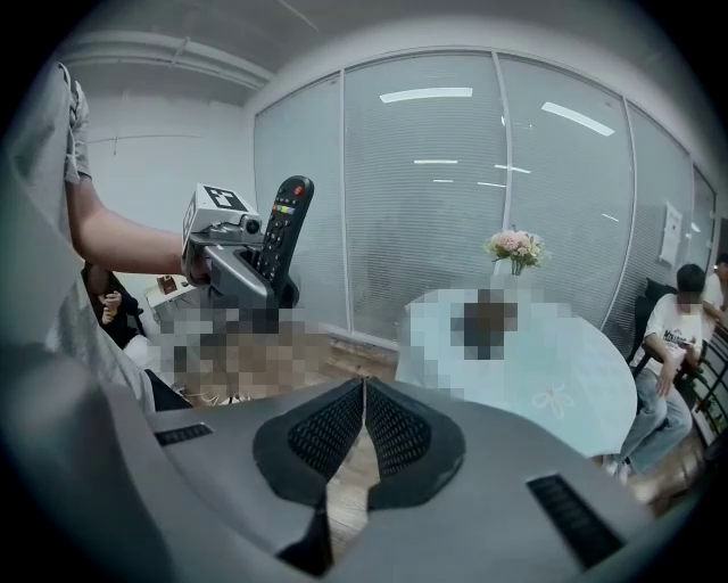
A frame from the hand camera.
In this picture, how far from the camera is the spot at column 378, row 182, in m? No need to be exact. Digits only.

1.07

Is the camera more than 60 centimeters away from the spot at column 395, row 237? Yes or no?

yes

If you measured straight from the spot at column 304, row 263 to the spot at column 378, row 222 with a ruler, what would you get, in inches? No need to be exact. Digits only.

33

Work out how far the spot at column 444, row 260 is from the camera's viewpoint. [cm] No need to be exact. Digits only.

110

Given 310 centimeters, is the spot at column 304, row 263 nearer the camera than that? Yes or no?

yes

